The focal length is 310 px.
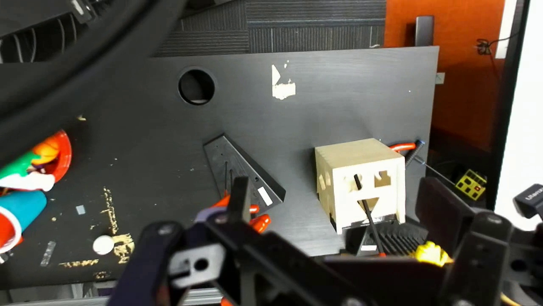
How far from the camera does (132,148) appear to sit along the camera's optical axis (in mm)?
660

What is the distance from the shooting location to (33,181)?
0.592 m

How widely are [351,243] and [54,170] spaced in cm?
66.8

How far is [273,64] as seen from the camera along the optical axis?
2.107ft

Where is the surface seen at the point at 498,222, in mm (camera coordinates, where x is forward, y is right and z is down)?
(113, 81, 25)

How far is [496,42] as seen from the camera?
1447 mm

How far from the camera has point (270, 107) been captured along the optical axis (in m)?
0.668

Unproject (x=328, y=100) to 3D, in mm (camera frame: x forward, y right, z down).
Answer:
(677, 119, -115)

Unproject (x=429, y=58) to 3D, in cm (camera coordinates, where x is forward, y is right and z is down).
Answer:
(67.9, 33.8, -20.7)

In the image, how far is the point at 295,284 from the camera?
3.04 inches

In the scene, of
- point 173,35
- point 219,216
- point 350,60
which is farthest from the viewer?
point 173,35

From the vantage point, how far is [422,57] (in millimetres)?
676

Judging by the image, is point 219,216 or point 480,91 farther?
point 480,91

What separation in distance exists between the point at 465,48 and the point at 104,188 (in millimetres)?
1572

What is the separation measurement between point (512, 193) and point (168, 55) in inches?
50.54

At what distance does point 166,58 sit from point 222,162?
23.8 cm

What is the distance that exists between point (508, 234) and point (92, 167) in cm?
72.6

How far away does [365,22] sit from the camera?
4.462 ft

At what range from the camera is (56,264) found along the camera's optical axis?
0.726m

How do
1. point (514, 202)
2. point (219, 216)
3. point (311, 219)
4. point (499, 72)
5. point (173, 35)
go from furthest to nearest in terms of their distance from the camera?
point (499, 72) → point (173, 35) → point (514, 202) → point (311, 219) → point (219, 216)

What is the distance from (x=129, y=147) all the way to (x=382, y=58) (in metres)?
0.568

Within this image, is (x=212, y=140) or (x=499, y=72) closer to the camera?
(x=212, y=140)

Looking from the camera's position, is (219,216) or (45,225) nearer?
(219,216)
